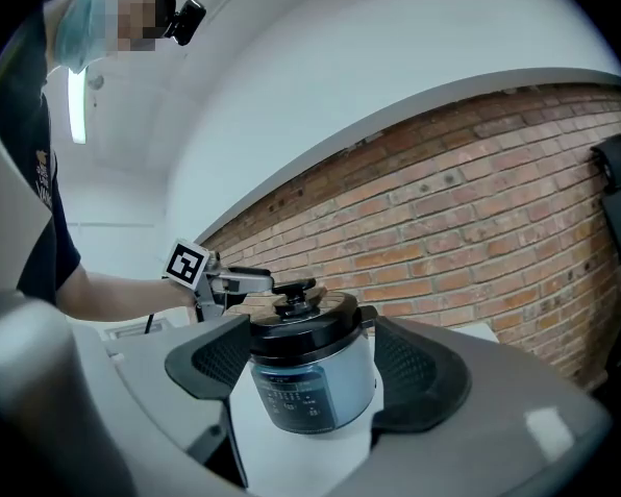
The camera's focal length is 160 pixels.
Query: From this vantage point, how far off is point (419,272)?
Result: Approx. 0.434 metres.
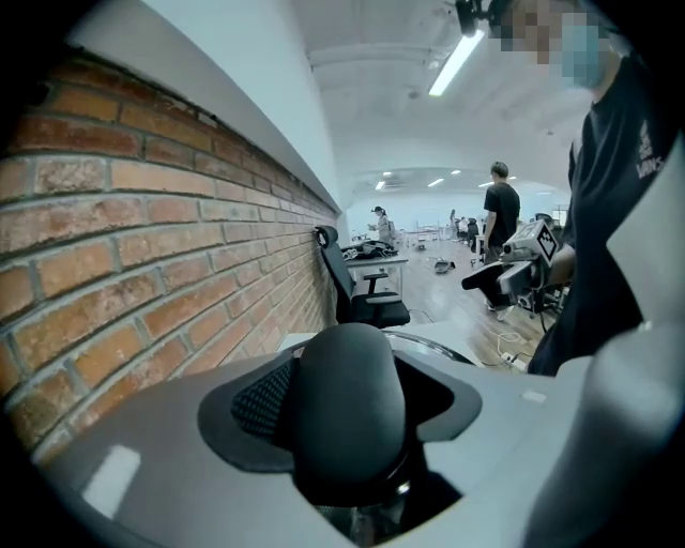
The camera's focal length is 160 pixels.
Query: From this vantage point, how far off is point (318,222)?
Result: Approx. 1.409 metres.
